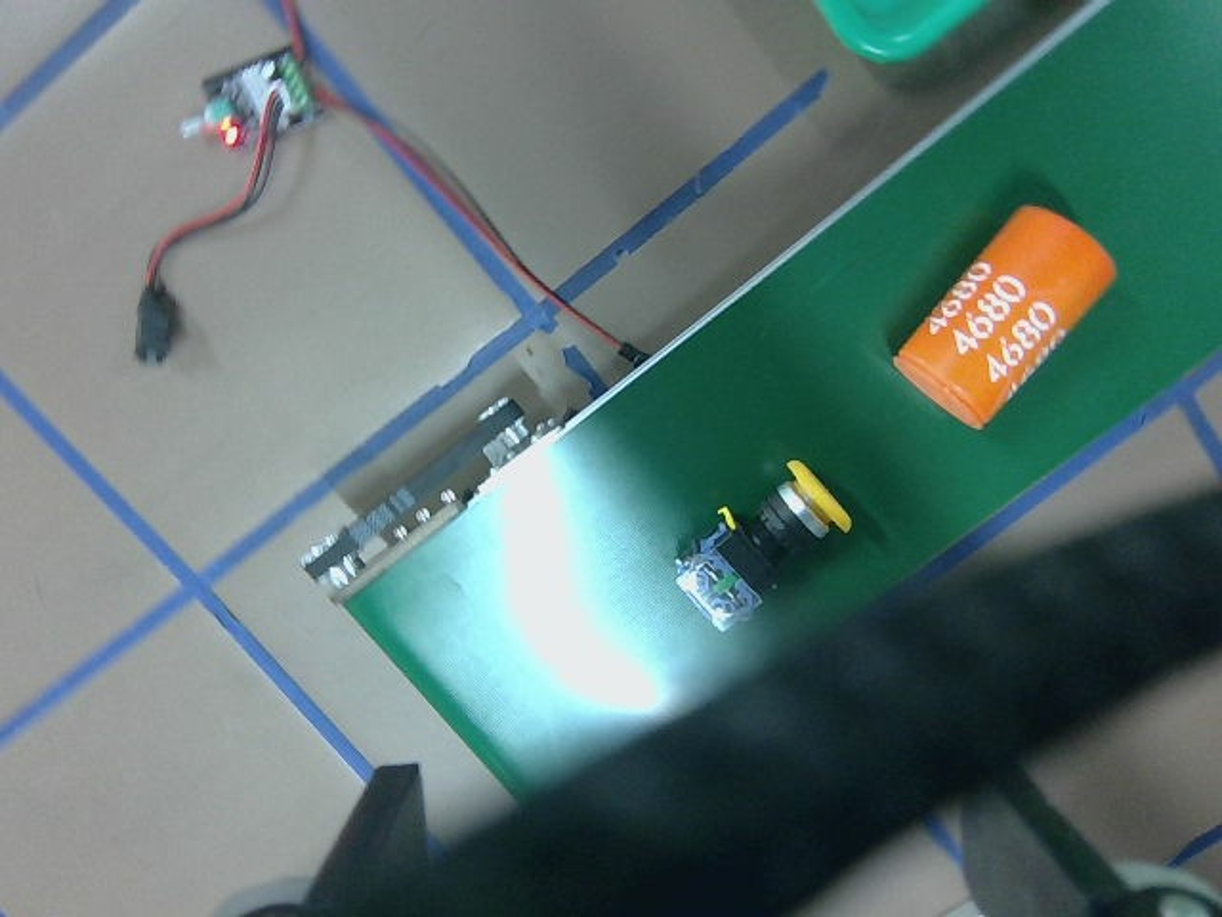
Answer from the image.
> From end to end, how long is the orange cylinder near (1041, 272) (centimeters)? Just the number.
8.6
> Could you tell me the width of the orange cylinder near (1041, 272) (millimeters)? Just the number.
46
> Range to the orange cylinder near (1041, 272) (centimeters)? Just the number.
34.7
